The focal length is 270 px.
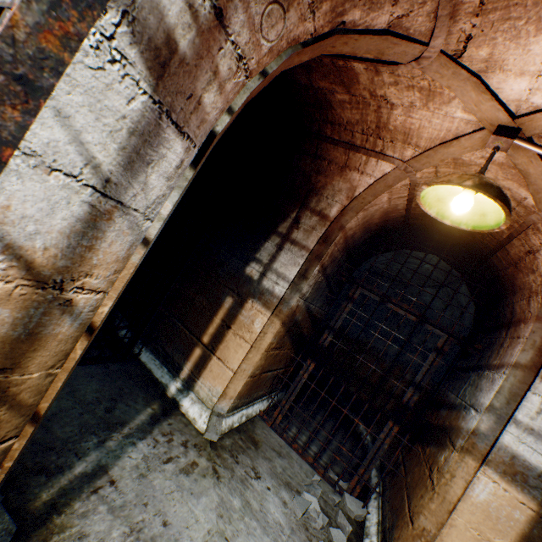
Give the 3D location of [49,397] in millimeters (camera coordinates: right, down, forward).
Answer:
(-870, 497, 1064)

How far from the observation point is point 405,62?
1.36m

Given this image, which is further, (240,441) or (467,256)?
(467,256)

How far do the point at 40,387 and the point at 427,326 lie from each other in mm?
3319

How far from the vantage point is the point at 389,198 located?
2.56 metres

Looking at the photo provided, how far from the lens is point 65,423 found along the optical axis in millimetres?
1915

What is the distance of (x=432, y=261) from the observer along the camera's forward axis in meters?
4.03

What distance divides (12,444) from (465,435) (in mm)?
2763

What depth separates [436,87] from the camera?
1526 millimetres

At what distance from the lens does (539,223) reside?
1872 millimetres

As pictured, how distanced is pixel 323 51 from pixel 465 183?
0.93 meters

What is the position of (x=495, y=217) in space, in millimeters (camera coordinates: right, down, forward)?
(1253, -300, 1510)

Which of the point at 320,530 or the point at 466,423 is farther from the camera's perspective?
the point at 320,530

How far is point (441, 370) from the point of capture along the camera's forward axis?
3.74m

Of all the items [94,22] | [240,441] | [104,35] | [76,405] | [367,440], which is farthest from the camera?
[367,440]

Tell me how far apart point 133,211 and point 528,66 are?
1.81 metres

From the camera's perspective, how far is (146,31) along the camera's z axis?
28.9 inches

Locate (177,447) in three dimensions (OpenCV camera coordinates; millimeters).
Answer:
(-788, 1488, 2283)

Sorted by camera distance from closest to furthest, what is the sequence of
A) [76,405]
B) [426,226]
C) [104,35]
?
[104,35] → [76,405] → [426,226]

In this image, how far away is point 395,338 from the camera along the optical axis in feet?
18.9

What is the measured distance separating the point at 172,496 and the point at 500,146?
302 centimetres

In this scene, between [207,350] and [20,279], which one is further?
[207,350]

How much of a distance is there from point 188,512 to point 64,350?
1576 mm
